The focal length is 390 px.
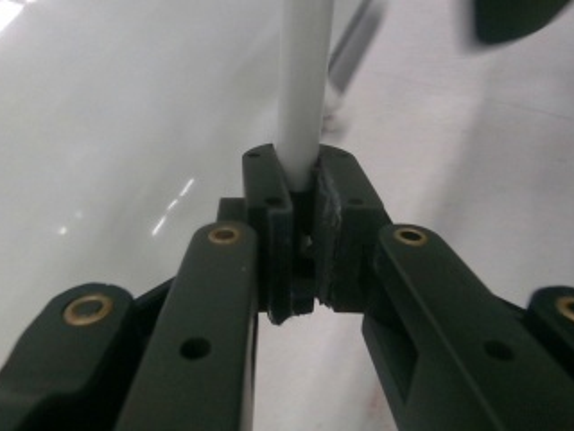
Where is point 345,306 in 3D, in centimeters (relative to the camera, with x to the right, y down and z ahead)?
(1.4, 2.2, 9.4)

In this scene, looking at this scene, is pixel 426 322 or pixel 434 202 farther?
pixel 434 202

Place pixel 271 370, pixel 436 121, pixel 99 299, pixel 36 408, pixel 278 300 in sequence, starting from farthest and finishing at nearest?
pixel 436 121 > pixel 271 370 > pixel 278 300 > pixel 99 299 > pixel 36 408

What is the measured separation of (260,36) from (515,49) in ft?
0.574

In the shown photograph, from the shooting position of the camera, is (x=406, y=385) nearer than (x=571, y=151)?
Yes

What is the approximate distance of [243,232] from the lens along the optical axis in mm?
81

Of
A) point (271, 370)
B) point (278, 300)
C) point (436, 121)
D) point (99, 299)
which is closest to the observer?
point (99, 299)

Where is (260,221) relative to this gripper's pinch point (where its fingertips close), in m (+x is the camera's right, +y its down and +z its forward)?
(-0.006, 0.006, -0.020)

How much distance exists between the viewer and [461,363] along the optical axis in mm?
52

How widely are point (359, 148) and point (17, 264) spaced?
0.182 m

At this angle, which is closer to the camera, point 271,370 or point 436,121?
point 271,370

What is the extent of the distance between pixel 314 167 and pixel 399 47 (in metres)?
0.204

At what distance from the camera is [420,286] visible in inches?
2.63

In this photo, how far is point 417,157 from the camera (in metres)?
0.226

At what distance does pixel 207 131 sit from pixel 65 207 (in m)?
0.072

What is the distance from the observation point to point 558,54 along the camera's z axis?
0.255m

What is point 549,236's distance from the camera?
0.640ft

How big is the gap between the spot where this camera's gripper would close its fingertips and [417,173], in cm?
13.5

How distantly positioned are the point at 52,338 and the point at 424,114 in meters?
0.234

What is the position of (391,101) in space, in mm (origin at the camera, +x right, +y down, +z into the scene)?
(66, -72, 249)

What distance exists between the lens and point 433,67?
0.261 meters

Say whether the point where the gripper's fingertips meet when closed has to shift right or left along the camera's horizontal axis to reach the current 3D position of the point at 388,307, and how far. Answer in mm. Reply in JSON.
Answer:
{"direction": "right", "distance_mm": 21}

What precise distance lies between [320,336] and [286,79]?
12.2 cm

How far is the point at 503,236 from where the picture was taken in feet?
0.647

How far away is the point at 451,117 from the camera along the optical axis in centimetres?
23.8

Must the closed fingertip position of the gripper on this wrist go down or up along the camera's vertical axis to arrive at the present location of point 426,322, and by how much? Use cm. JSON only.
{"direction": "down", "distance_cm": 2.1}

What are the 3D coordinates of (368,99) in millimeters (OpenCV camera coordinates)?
(52, -74, 252)
